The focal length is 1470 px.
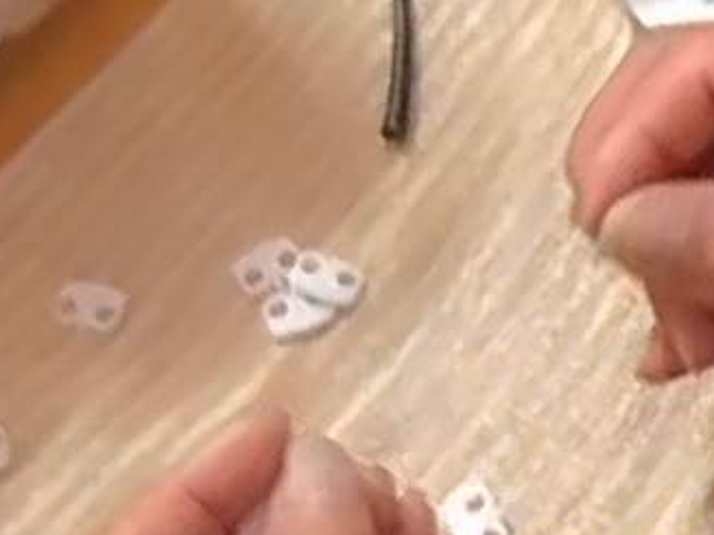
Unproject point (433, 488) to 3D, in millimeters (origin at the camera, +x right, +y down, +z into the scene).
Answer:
(19, 54, 359)

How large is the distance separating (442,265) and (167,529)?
4.96 inches

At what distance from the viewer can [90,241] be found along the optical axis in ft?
1.323

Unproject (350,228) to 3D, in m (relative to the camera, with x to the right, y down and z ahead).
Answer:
(-0.002, -0.011, 0.394)

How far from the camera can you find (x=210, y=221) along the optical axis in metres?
0.400

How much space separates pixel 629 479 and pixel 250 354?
10.1 centimetres

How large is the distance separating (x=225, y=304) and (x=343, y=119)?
2.43 inches

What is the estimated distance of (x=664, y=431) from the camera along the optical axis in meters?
0.358

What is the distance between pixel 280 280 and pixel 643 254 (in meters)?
0.126

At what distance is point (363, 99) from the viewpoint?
1.341 feet

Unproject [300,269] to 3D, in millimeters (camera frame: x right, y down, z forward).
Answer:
(-14, 0, 386)

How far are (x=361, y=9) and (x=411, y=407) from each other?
122 millimetres

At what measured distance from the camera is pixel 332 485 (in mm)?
295

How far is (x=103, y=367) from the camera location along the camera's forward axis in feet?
1.266

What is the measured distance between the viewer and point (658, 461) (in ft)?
1.164

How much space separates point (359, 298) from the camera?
1.258ft

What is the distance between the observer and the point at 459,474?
0.361m

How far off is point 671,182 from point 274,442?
95 millimetres
